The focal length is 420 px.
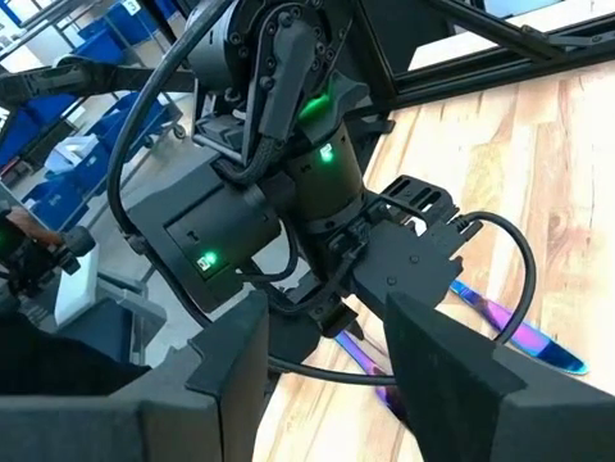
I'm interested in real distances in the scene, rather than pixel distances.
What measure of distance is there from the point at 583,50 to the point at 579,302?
0.336 metres

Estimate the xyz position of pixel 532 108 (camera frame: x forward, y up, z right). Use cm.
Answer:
(51.5, 14.8, 27.1)

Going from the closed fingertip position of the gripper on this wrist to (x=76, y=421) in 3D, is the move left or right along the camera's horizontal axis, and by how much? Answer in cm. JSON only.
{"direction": "left", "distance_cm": 2.4}

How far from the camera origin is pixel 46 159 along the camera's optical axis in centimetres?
306.7

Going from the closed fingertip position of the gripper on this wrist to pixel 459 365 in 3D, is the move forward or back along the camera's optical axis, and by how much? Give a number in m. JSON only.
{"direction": "back", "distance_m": 0.039}

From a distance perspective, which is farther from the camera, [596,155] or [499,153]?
[499,153]

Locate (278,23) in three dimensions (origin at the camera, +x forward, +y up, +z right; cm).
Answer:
(18.4, 9.2, -1.3)

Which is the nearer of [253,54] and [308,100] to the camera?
[253,54]

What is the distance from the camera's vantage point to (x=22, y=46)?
8.945ft

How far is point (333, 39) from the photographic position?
0.208 metres

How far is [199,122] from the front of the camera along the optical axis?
22.8cm

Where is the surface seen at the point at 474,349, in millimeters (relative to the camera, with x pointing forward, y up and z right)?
(74, -21, 29)

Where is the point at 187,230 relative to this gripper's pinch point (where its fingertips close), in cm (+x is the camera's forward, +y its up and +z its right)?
(9.6, 2.0, -6.5)

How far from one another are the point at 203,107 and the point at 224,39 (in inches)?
2.12

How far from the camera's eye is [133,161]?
3385 millimetres

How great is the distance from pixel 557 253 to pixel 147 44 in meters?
3.681

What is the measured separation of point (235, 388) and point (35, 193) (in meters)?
3.391

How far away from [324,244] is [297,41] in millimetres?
122

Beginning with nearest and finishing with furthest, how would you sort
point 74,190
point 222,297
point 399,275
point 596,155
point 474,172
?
point 222,297 → point 399,275 → point 596,155 → point 474,172 → point 74,190

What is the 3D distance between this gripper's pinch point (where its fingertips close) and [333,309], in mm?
190

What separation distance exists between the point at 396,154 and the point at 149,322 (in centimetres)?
99.1

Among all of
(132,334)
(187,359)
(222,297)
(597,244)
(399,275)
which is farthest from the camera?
(132,334)

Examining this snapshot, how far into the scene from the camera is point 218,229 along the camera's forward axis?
0.209 meters

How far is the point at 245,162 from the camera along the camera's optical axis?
0.200 m

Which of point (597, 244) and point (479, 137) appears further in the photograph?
point (479, 137)

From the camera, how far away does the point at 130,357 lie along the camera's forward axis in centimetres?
113.6

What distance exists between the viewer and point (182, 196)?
20.9 centimetres
